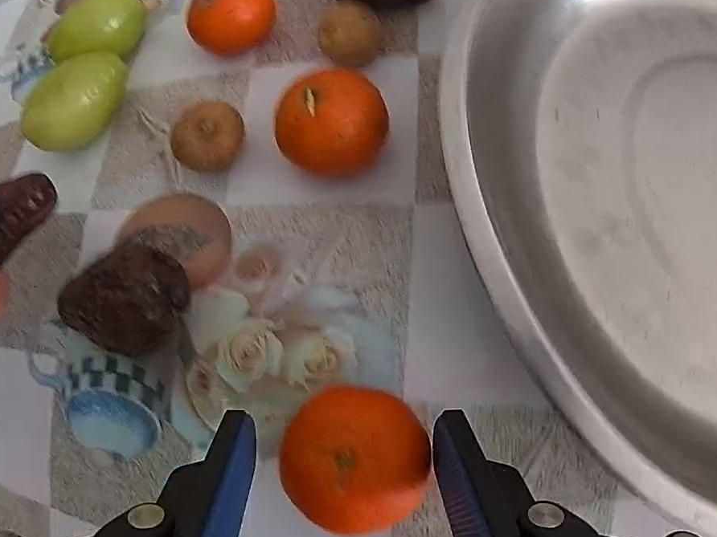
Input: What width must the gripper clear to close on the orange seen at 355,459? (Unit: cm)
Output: 3.6 centimeters
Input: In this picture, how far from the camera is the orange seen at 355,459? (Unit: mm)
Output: 106 millimeters
